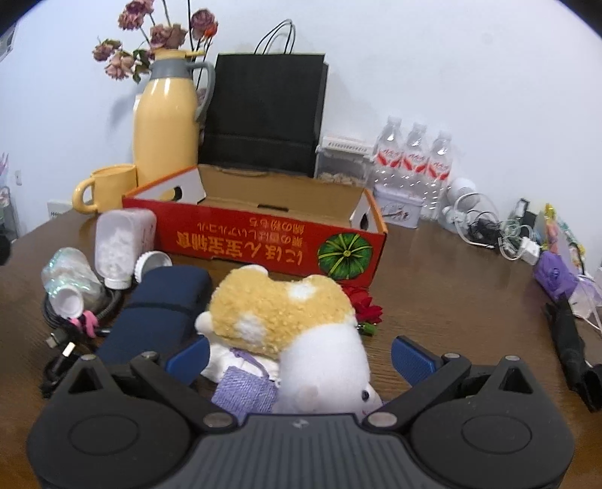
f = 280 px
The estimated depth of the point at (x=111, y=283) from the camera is 23.0 centimetres.
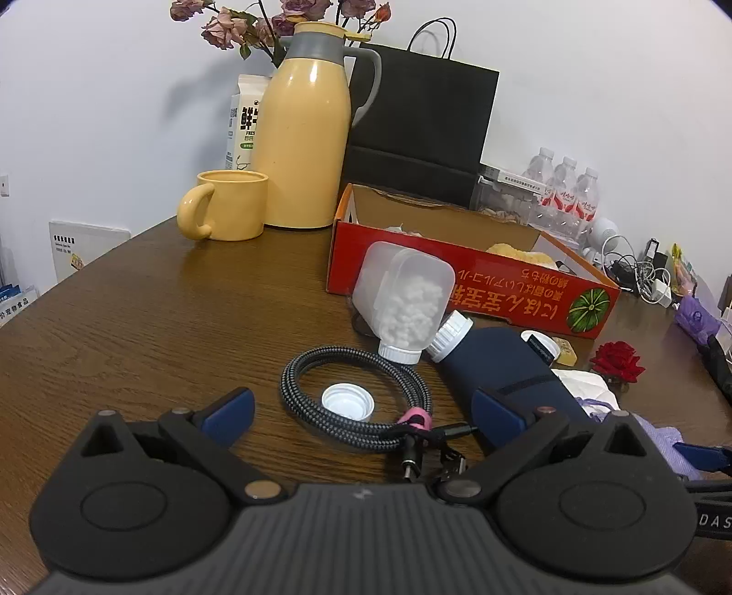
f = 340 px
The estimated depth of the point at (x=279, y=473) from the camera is 15.1 centimetres.
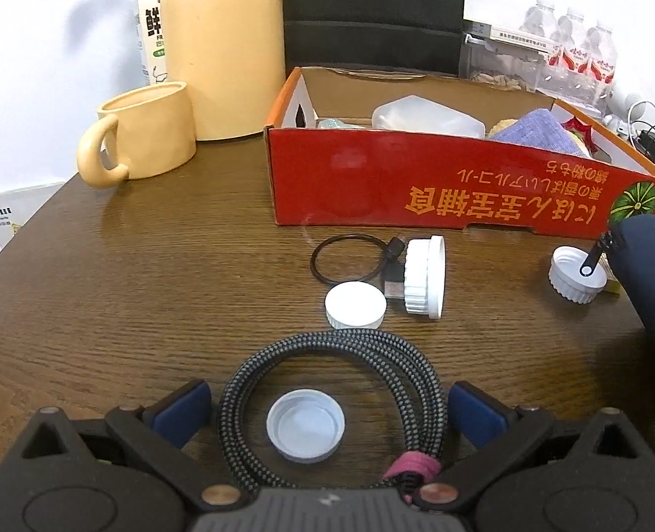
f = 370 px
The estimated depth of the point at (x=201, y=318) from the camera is 19.0 centimetres.
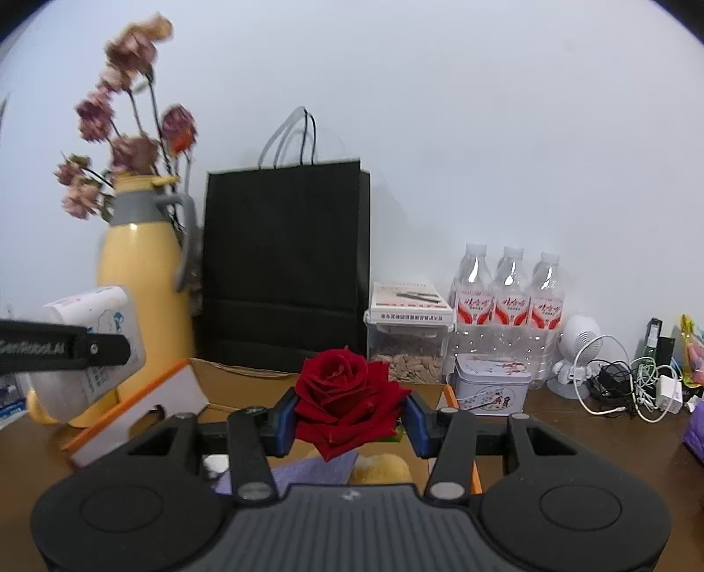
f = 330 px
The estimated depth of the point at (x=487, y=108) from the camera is 42.8 centimetres.
